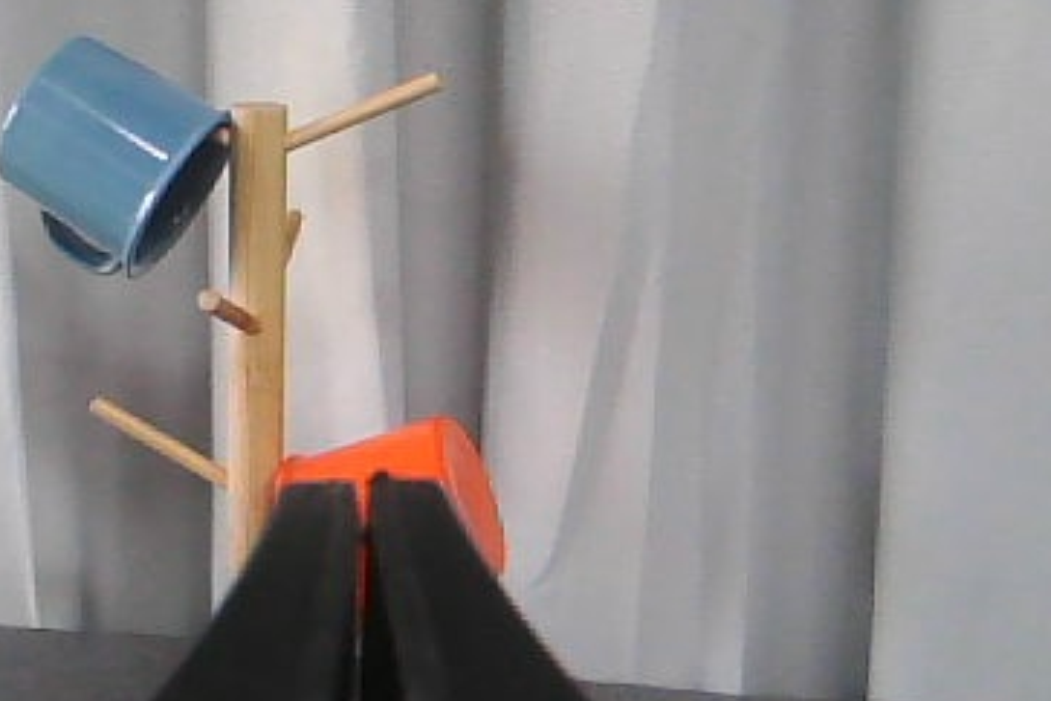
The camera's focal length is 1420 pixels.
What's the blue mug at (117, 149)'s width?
0.081 m
